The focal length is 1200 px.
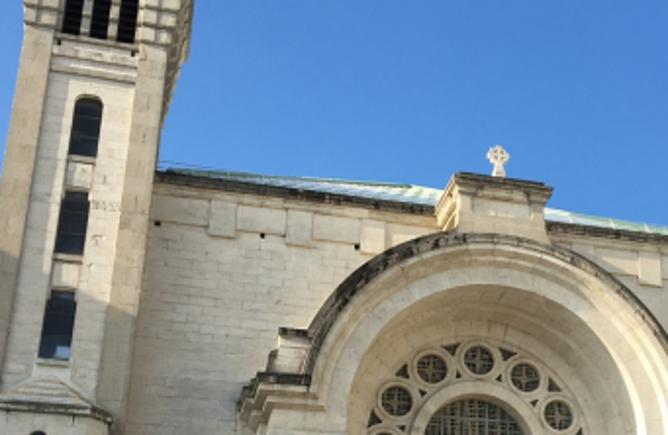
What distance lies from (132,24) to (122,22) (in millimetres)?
264

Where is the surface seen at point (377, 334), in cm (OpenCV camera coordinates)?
(107, 289, 2964)

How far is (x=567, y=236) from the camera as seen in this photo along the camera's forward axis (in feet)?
113

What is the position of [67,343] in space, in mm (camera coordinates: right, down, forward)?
(-6409, 3090, 29770)

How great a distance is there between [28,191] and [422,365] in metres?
11.0

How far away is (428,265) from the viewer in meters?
30.5

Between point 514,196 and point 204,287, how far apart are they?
28.4 ft

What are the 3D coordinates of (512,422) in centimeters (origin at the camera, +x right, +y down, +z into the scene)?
(482, 555, 3193)

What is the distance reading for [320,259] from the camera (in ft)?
108

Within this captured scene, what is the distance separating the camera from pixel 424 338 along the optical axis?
105 feet

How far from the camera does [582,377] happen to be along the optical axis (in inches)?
1272

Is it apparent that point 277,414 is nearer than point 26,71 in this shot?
Yes

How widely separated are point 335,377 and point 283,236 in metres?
5.51

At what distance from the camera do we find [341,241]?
109ft

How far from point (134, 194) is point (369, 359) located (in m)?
7.33

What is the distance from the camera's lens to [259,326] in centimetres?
3163

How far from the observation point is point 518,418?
104ft

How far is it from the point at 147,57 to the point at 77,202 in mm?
4642

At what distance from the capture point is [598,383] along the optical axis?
31.8 m

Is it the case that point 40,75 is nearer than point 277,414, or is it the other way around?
point 277,414
